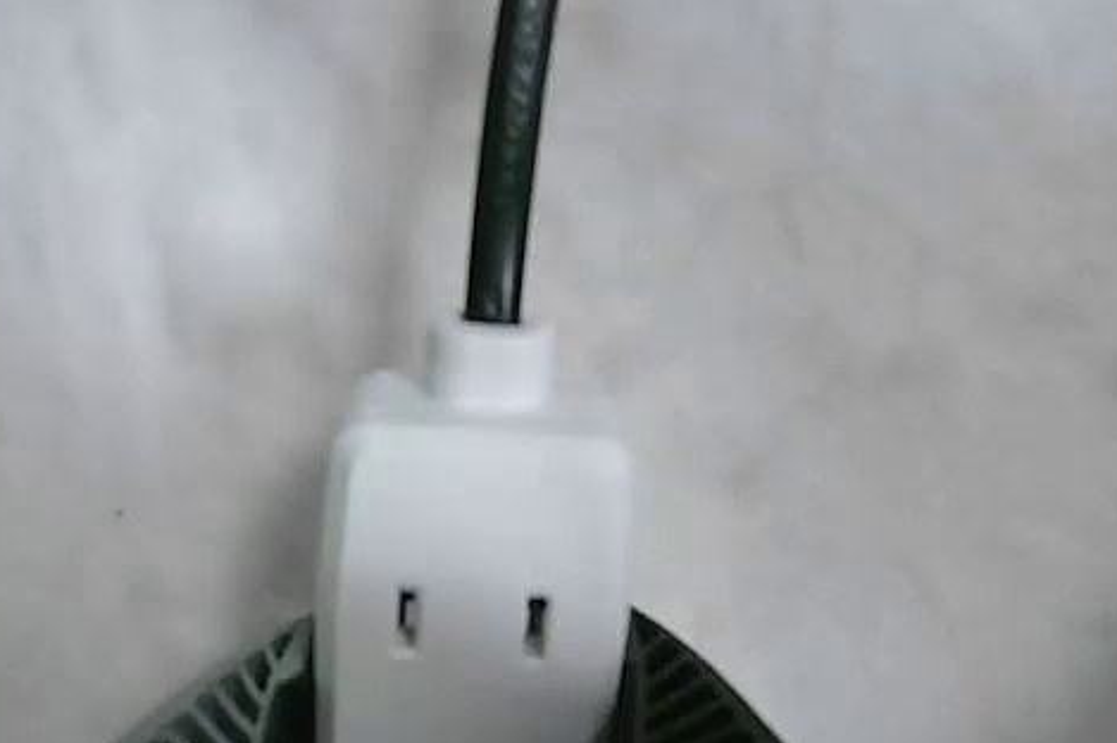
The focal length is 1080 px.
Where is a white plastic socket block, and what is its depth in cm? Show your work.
Pixel: (470, 598)
Edge pixels: (321, 580), (627, 601)
Size in the image = sqrt((627 - 321)^2 + (601 - 580)^2) = 307 px
True size ≈ 2.8 cm
Depth = focal length * true size / size in the image = 1080 * 2.8 / 307 = 9.9 cm
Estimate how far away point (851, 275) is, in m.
0.106
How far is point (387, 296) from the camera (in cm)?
11.3
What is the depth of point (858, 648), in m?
0.117
